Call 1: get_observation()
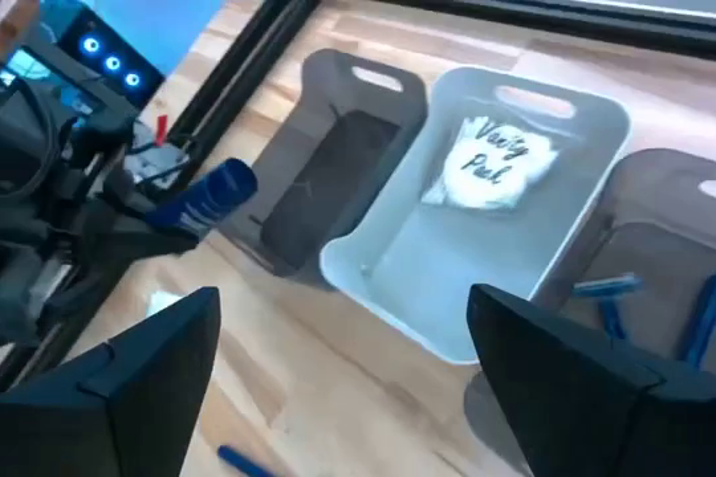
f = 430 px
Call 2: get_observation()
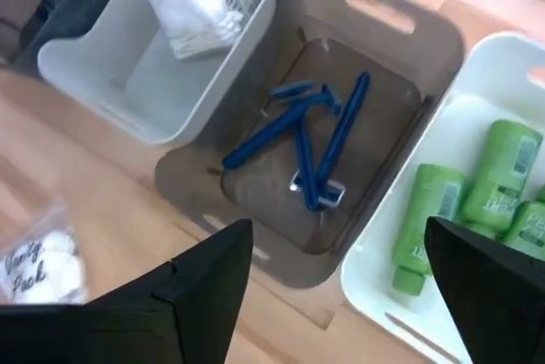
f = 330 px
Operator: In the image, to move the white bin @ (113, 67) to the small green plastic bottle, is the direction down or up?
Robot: down
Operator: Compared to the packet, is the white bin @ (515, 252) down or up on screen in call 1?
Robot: down
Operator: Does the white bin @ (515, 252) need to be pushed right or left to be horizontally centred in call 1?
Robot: left
